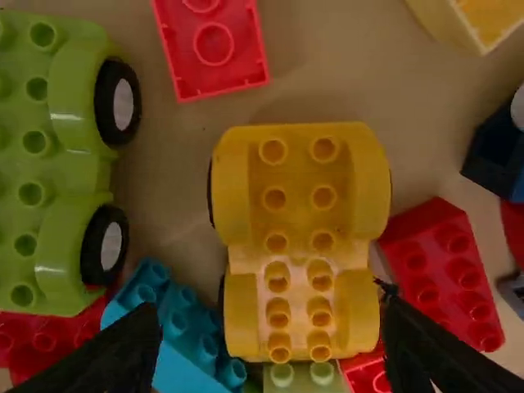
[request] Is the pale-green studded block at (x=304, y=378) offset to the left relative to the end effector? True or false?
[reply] False
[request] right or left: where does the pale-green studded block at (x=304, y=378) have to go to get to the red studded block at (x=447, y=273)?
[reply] Right
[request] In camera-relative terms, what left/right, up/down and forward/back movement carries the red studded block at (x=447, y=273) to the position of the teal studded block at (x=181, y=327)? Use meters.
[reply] Left by 0.102 m, then down by 0.020 m, then back by 0.002 m
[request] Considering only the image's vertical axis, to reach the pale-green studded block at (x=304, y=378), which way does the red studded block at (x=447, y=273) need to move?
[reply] Down
